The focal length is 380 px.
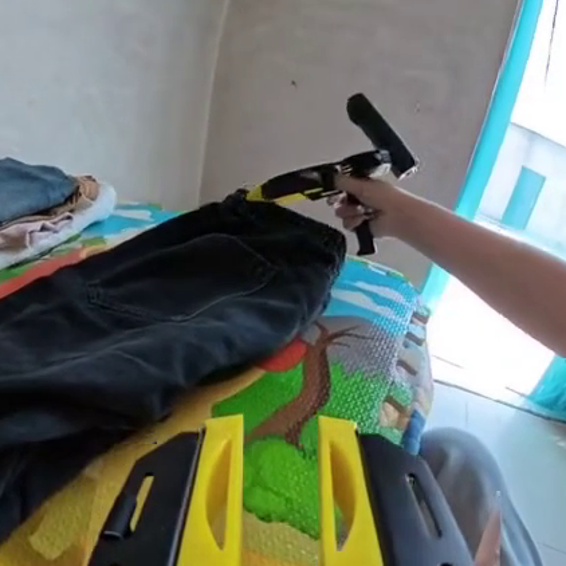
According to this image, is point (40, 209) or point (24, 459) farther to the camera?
point (40, 209)

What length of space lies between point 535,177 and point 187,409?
193.0cm

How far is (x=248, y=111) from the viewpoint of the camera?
1820 millimetres

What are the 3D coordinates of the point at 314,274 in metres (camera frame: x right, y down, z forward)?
(0.049, -0.015, 0.598)

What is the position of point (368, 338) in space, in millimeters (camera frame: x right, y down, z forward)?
(127, 79, 555)

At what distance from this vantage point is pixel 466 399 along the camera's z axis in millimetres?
1752

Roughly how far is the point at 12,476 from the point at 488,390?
214.4 centimetres

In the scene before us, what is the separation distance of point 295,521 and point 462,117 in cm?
176.0

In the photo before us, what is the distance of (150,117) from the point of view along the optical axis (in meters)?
1.54

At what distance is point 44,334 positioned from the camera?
0.38 meters

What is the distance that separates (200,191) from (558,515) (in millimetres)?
2329

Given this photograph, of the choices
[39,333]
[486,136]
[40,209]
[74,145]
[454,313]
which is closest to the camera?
[39,333]

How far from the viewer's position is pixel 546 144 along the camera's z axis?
1548 mm

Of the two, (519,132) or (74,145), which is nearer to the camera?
(74,145)

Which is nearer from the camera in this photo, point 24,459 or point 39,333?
point 24,459

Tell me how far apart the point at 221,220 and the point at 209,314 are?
28.9cm

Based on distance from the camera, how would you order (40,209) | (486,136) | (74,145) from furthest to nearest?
(486,136) → (74,145) → (40,209)

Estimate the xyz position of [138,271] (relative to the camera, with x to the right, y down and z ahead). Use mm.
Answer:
(-211, -25, 548)

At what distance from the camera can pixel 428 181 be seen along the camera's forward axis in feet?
5.50

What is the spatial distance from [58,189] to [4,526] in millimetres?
729

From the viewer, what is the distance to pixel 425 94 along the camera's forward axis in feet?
5.13

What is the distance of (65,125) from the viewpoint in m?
1.18

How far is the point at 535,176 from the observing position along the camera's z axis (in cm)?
161.9
